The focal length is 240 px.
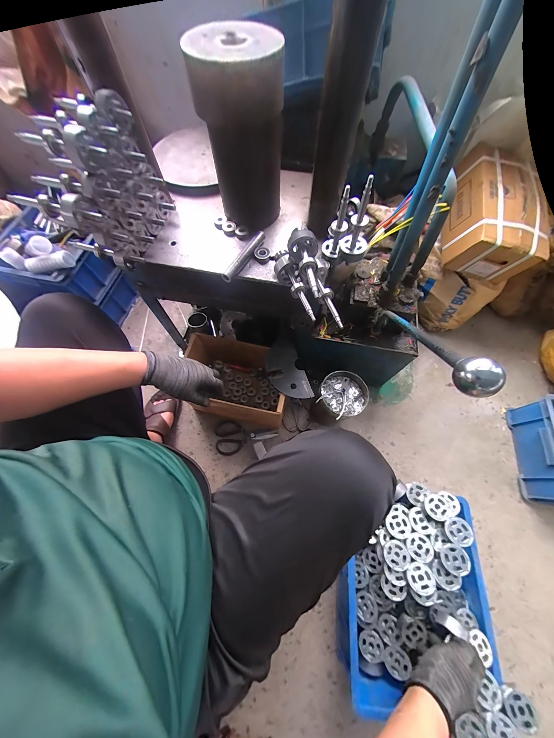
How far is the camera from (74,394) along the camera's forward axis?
0.382 metres

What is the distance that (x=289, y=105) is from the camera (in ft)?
1.949

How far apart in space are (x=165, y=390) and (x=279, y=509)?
0.962 ft

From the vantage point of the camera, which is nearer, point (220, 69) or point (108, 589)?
point (108, 589)

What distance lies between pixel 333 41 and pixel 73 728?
69.2 centimetres

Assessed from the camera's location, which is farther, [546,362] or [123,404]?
[546,362]

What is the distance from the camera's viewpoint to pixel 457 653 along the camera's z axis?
1.310ft

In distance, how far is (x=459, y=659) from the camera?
39.4cm

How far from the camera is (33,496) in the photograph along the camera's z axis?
0.237 m

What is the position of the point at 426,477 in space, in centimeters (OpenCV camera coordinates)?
(47.4, 34.4, 77.1)

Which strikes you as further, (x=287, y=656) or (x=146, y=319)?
(x=146, y=319)

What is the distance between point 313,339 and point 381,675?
0.777m

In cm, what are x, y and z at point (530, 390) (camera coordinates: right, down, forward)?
(94.8, 8.2, 91.0)

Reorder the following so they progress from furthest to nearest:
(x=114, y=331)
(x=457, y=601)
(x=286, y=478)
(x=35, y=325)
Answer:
(x=457, y=601) → (x=114, y=331) → (x=35, y=325) → (x=286, y=478)

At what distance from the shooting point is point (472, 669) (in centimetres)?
39.0

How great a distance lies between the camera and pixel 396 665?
1.708 feet

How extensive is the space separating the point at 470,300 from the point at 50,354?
115.3 cm

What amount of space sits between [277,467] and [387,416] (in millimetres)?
634

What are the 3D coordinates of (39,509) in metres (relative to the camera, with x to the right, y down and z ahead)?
(-0.224, 0.132, 0.229)

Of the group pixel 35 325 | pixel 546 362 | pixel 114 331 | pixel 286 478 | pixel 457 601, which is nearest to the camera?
pixel 286 478

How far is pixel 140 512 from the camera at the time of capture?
0.267m

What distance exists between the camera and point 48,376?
0.350 m

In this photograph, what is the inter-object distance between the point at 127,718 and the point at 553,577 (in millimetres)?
1077
